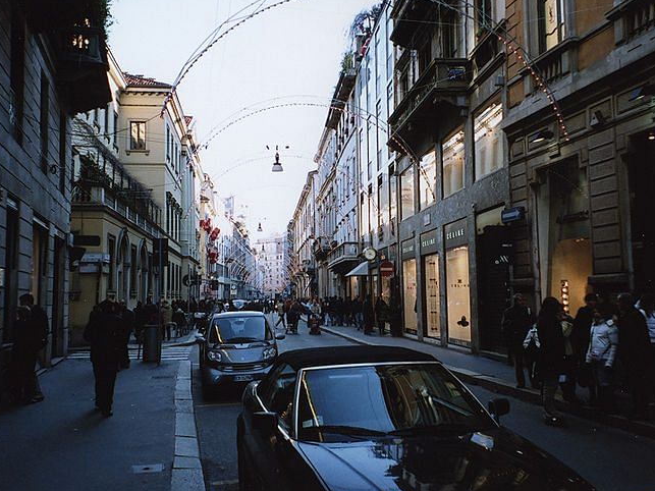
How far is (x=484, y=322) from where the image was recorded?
18.5m

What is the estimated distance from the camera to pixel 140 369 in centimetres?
1597

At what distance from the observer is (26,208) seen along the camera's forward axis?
12.5 metres

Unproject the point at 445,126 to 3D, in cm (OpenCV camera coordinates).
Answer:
(433, -436, 2194)

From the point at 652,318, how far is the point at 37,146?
1316cm

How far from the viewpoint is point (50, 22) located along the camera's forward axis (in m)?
13.1

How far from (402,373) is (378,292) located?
1065 inches

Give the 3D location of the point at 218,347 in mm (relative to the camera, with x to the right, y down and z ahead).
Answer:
(-2247, 2110, 12094)

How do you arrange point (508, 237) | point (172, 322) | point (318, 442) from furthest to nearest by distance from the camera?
point (172, 322), point (508, 237), point (318, 442)

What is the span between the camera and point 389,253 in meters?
31.2

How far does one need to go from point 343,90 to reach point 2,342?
37.6 meters

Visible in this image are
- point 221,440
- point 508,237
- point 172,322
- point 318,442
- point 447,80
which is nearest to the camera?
point 318,442

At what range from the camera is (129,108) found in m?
38.6

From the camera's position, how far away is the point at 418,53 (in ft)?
80.6

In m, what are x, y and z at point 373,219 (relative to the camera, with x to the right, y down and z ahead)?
(2.80, -1.60, 36.53)

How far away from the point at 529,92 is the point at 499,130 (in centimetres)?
205

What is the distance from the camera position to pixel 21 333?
10333 mm

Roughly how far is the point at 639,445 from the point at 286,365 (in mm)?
5382

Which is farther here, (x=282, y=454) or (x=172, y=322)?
(x=172, y=322)

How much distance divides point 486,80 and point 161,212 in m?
28.5

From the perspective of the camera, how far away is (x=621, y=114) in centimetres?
1170

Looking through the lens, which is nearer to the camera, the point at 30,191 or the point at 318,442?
the point at 318,442

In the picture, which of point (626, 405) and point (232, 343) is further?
point (232, 343)
